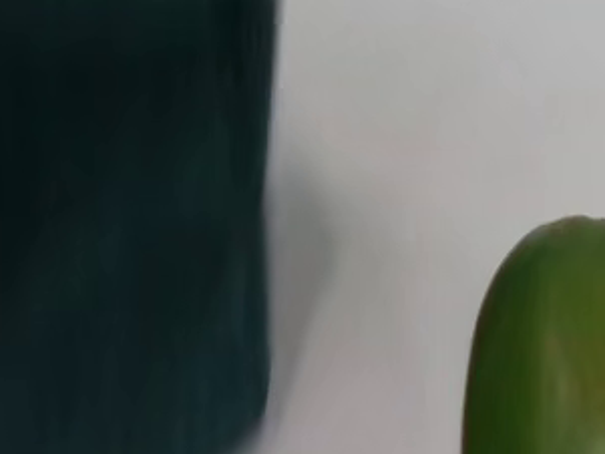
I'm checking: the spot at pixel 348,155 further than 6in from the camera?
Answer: Yes.
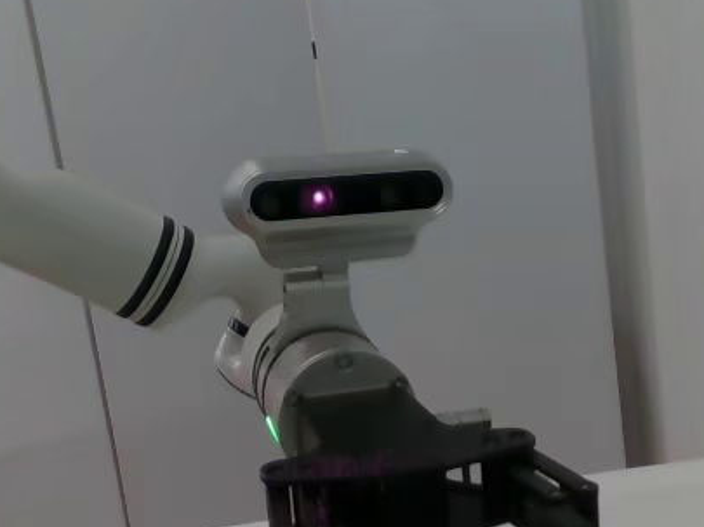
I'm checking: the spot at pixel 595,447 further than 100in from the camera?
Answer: No.
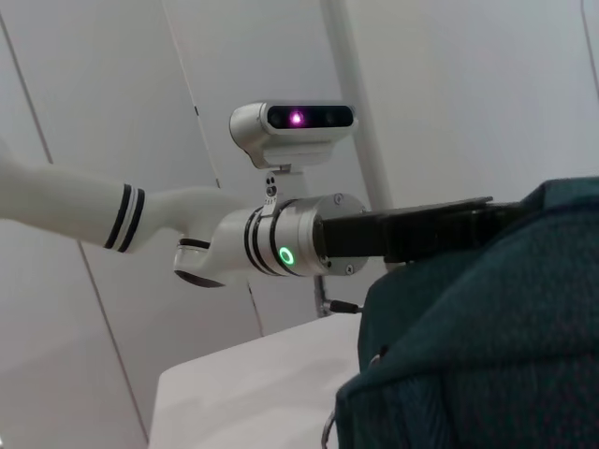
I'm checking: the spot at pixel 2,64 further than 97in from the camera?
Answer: No.
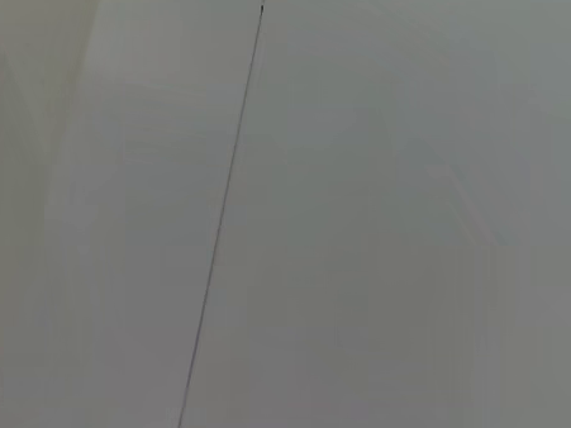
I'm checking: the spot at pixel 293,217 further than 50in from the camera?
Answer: No.
